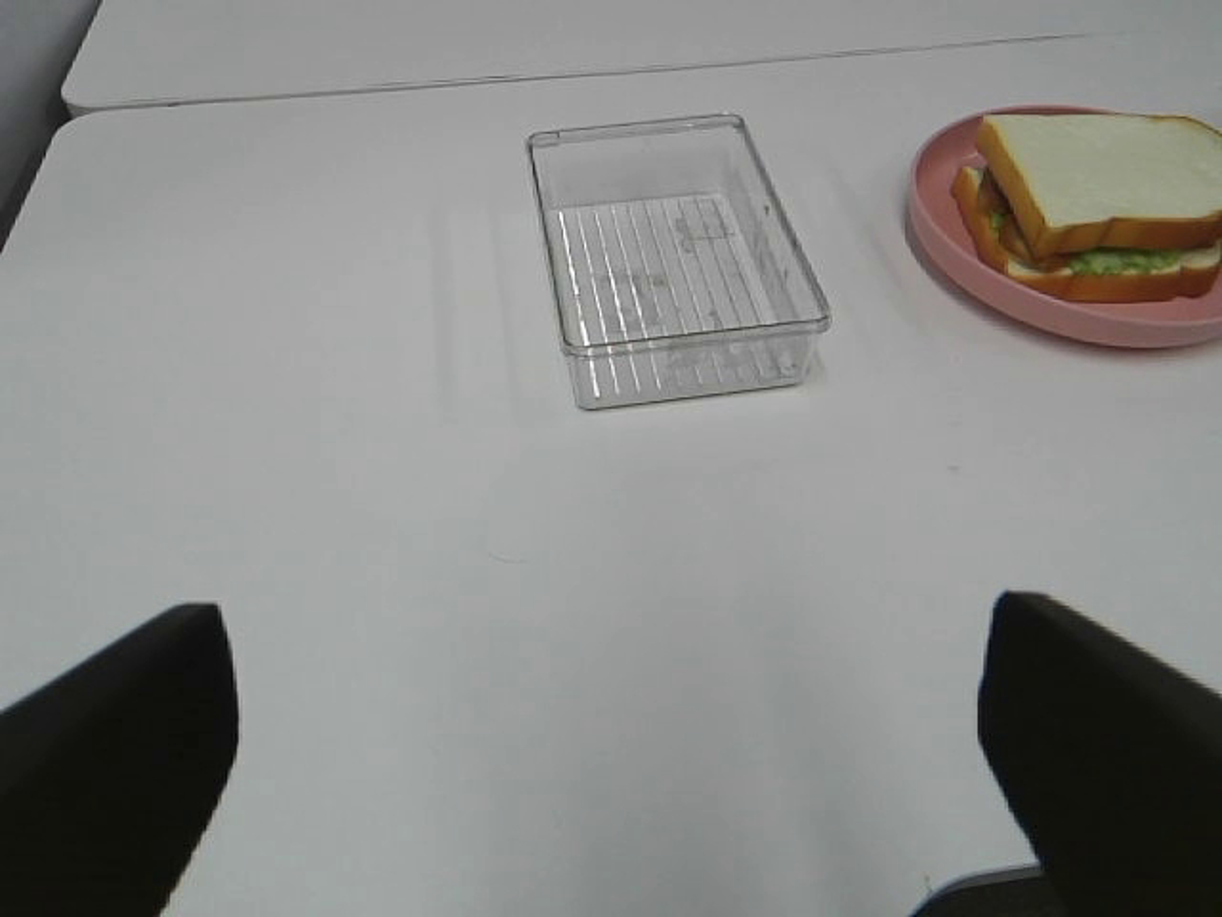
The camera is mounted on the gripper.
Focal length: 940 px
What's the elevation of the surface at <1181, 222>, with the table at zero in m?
0.050 meters
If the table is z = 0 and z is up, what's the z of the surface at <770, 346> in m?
0.030 meters
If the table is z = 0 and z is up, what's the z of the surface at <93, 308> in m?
0.000 meters
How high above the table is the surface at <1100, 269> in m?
0.025 meters
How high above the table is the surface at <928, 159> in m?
0.021 meters
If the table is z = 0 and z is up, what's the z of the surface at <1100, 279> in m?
0.022 meters
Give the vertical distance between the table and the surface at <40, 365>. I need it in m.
0.000 meters
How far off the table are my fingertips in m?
0.244 meters
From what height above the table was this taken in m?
0.356 meters
